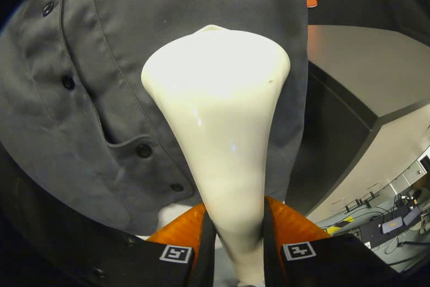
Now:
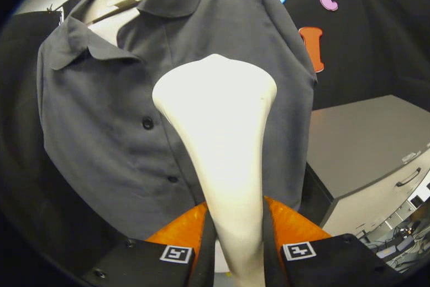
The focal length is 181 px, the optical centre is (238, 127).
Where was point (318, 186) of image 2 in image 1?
[334, 102]
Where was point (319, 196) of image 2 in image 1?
[335, 124]
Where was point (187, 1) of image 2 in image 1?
out of view
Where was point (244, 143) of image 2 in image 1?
moved
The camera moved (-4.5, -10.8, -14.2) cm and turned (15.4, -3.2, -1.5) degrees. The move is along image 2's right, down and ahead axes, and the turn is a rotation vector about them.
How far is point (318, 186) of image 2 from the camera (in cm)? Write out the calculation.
Same point in image 1: (334, 102)
Lens distortion: too large to triangulate
Depth ≈ 29.9 cm
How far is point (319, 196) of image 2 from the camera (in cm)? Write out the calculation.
Same point in image 1: (335, 124)
Lens distortion: too large to triangulate
Depth ≈ 29.7 cm
